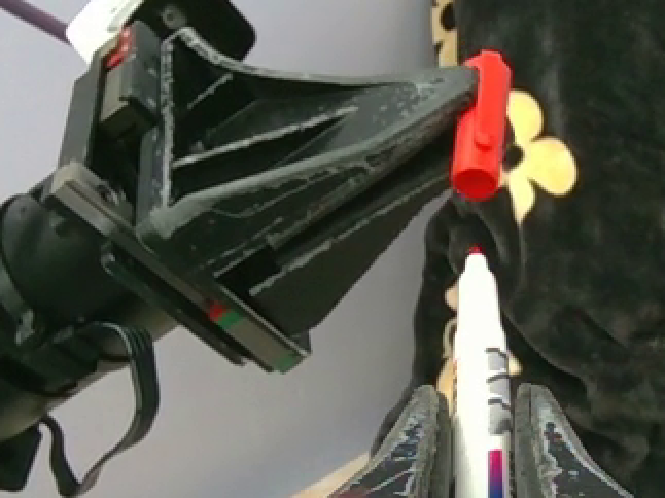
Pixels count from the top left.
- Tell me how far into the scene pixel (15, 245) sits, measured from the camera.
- 26.9 cm.
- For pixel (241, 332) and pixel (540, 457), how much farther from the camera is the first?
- 14.4 cm.
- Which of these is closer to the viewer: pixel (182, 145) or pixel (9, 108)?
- Pixel (182, 145).
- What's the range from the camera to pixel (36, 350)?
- 27.0 cm.
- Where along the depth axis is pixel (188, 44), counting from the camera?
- 28.2 cm.
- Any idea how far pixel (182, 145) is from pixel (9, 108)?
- 44.2 cm.
